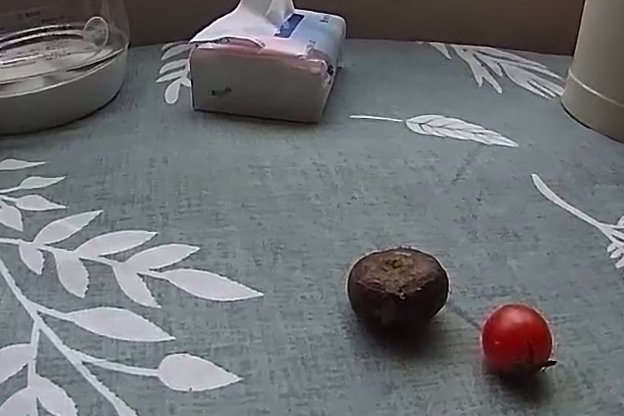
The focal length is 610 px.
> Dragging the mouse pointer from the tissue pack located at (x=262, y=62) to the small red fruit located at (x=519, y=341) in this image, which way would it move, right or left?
right
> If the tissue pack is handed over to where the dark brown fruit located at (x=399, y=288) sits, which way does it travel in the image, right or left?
right
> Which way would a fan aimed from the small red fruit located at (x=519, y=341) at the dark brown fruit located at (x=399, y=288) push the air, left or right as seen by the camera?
left
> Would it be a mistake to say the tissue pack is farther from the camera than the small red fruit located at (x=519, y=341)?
no
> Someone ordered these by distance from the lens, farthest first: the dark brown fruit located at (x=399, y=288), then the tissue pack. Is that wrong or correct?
wrong
